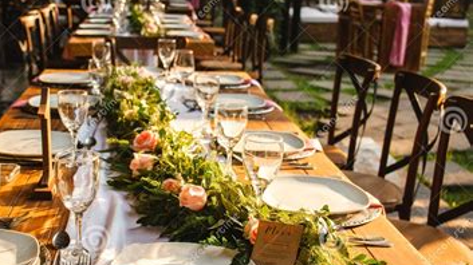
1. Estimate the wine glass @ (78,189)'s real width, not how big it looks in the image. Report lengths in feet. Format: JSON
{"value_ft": 0.2}
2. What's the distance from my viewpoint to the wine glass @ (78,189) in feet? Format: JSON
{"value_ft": 5.8}
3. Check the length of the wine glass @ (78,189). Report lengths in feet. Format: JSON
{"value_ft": 0.6}
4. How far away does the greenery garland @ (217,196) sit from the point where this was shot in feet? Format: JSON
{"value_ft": 6.2}
